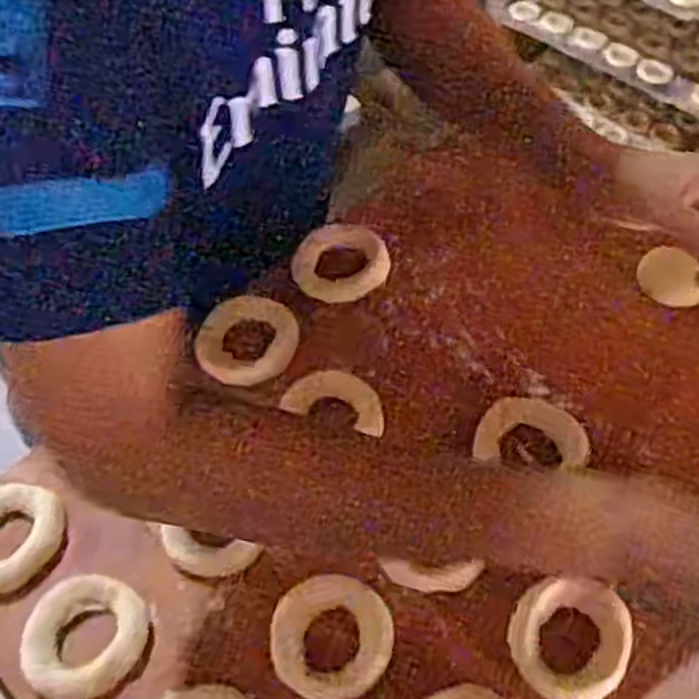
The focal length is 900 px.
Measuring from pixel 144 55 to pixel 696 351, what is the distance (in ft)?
1.476

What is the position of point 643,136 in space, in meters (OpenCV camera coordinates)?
(0.644, -0.466, 1.917)

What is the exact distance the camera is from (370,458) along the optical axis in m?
0.648

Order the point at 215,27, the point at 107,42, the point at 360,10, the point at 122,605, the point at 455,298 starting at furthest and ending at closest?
the point at 455,298
the point at 360,10
the point at 122,605
the point at 215,27
the point at 107,42

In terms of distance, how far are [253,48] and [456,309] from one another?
10.43 inches

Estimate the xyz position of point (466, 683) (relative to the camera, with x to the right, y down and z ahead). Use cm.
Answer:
(7.1, 20.1, 54.6)

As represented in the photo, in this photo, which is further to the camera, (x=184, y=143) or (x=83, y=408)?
(x=83, y=408)

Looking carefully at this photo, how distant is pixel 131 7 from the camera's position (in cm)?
48.2

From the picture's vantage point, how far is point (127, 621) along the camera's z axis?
0.590 m

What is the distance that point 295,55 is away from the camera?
0.609 metres

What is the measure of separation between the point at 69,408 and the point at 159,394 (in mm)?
60

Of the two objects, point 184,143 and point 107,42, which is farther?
point 184,143

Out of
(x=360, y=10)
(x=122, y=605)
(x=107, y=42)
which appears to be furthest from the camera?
(x=360, y=10)

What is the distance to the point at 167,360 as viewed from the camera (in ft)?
2.182

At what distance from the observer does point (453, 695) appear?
54.2 centimetres

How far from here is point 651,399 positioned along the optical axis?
660 millimetres

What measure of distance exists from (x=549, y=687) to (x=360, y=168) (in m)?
0.424

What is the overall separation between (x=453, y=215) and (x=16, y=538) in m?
0.410

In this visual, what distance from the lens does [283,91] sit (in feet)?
2.032

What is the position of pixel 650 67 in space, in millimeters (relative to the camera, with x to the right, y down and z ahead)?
(581, -544, 1688)

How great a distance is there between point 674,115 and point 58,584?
5.690ft

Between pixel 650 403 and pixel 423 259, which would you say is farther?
pixel 423 259

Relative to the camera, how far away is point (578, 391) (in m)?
0.673
